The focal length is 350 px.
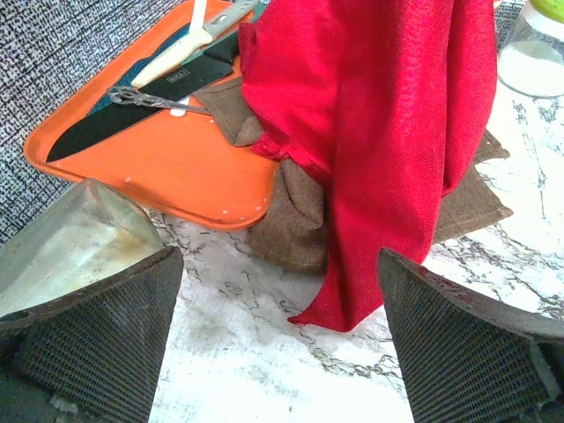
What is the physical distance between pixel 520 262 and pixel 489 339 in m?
0.22

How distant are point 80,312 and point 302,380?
5.95 inches

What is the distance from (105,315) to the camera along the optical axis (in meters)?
0.09

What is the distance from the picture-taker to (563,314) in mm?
223

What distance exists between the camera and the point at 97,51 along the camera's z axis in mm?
331

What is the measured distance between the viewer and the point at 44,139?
0.29m

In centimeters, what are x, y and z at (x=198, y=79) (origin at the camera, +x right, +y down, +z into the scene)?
(-8.4, -13.4, 34.6)

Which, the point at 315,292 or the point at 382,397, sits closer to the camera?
the point at 382,397

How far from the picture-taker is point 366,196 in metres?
0.20

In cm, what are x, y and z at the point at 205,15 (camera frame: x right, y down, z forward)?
(-9.3, -24.1, 41.7)

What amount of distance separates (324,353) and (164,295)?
0.12 m

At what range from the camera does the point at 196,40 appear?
376 millimetres

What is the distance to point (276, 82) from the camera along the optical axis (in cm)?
27.7

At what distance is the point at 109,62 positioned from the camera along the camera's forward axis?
349mm

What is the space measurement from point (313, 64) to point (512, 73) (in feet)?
0.79

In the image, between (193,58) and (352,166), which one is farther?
(193,58)

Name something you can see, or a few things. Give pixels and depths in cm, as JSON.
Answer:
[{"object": "orange tray", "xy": [167, 162], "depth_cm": 28.5}, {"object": "brown cloth", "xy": [295, 221], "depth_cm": 22.4}, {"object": "red cloth", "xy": [380, 114], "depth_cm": 19.2}]

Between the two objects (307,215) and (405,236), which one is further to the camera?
(307,215)
